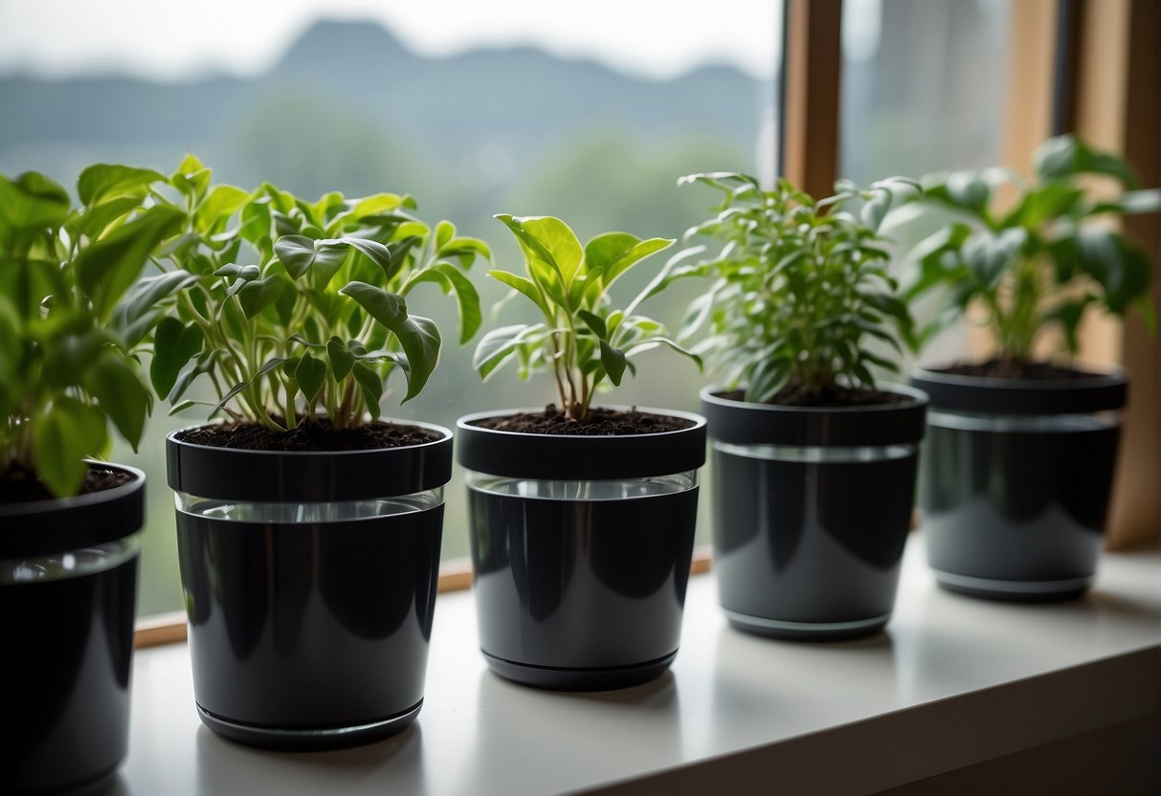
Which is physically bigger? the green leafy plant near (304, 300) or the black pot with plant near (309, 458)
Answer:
The black pot with plant
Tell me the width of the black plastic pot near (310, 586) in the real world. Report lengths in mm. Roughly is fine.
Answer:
Around 128 mm
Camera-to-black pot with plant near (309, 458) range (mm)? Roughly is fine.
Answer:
Around 742 mm
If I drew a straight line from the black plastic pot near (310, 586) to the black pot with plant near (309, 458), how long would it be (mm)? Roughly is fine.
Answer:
Around 56 mm
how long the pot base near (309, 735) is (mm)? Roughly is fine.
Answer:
Around 96 mm
